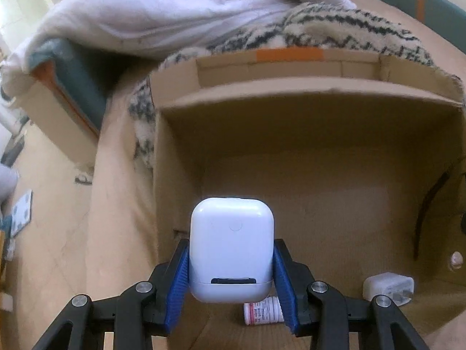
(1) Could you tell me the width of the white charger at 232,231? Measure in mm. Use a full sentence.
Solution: The white charger at 232,231 measures 40 mm across.
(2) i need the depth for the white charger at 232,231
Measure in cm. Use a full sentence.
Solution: The white charger at 232,231 lies at roughly 10.5 cm from the camera.
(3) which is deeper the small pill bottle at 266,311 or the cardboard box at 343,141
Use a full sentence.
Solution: Depth comparison of the small pill bottle at 266,311 and the cardboard box at 343,141: the farther is the cardboard box.
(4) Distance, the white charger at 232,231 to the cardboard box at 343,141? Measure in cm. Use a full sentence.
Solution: The straight-line distance between the white charger at 232,231 and the cardboard box at 343,141 is 17.5 cm.
